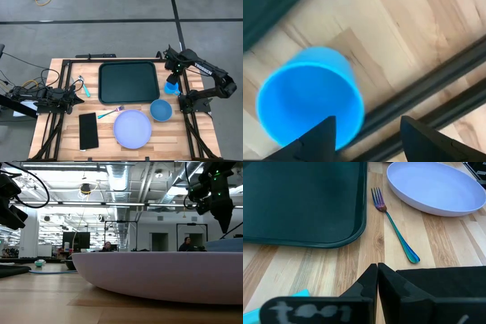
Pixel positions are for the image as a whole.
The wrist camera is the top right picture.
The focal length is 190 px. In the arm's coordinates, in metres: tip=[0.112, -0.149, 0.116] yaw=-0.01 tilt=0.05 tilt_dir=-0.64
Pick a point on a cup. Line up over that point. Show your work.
Cup: at (310, 95)
Spot straight below the gripper: (355, 65)
Gap right in the picture ≈ -0.059 m
Gap up in the picture ≈ -0.038 m
Picture right, in the arm's axes = (cos(yaw), sin(yaw)) = (cos(-0.01), sin(-0.01)) = (1.000, -0.010)
Picture up, in the arm's axes = (-sin(yaw), cos(yaw)) = (0.010, 1.000)
Move = gap right × picture right + gap up × picture up = -0.059 × (1.000, -0.010) + (-0.038) × (0.010, 1.000) = (-0.059, -0.037) m
Target = tip + move = (0.112, -0.149) + (-0.059, -0.037) = (0.053, -0.186) m
Length of the move = √((-0.059)² + (-0.037)²) = 0.070 m
Lined up to begin with (within 0.02 m)? 0.070 ≥ 0.02, so no
